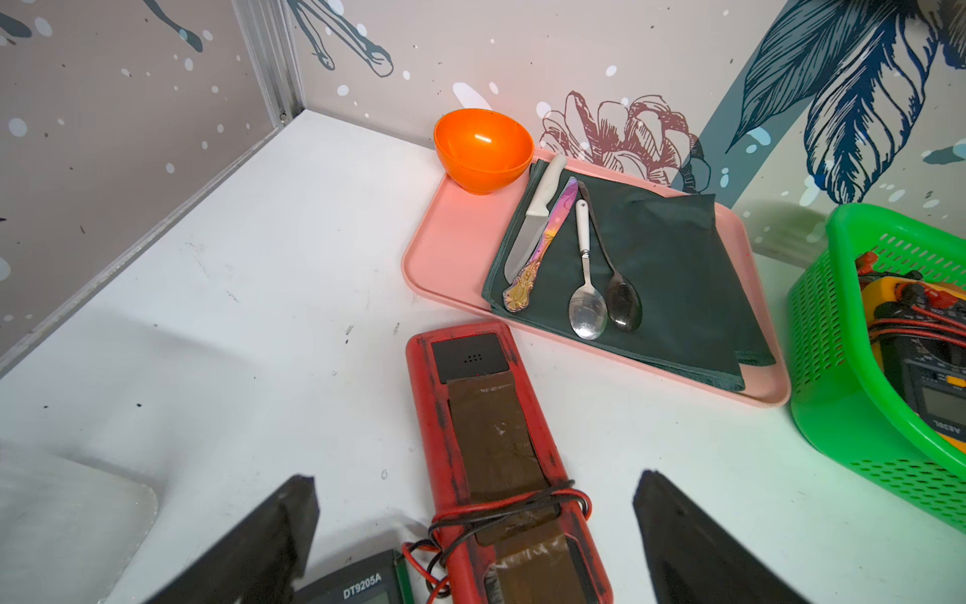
Compared with the fingertips, the orange bowl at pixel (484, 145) sits off to the side by 1 centimeter to the right.
For the fingertips to be even with the pink tray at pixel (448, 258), the arm must advance 26 centimeters.
The separation between the fingertips and the red multimeter measures 16 centimeters.
The green basket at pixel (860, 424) sits 33 centimeters from the gripper's fingertips.
To line up with the pink tray, the gripper must shift left.
The approach-axis offset between the TCP and the orange bowl is 38 centimeters.
